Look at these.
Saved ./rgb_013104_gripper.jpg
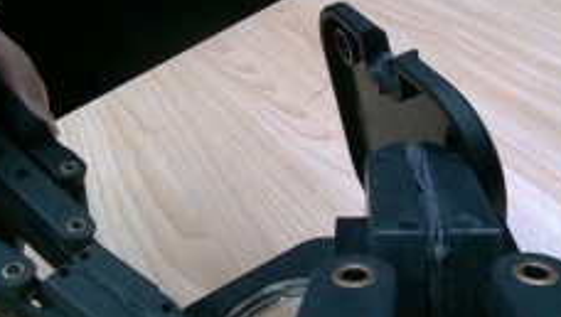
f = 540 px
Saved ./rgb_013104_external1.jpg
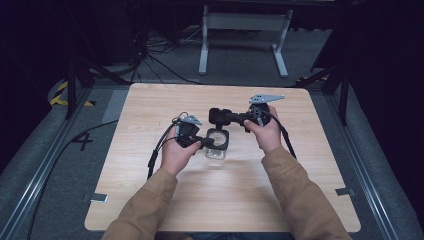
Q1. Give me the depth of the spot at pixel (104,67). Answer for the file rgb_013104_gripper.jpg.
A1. about 75.6 centimetres

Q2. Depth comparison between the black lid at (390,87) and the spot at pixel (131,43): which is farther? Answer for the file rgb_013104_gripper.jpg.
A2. the spot at pixel (131,43)

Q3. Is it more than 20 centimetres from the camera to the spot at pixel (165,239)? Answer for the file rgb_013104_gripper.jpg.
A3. yes

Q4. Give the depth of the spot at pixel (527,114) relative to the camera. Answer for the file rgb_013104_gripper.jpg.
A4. about 30.4 centimetres

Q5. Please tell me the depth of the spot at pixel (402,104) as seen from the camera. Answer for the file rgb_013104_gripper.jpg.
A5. about 12.9 centimetres

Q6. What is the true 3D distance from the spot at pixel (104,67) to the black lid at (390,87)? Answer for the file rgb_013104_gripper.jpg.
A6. about 68.1 centimetres

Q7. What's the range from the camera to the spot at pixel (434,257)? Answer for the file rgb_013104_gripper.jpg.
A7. about 7.6 centimetres

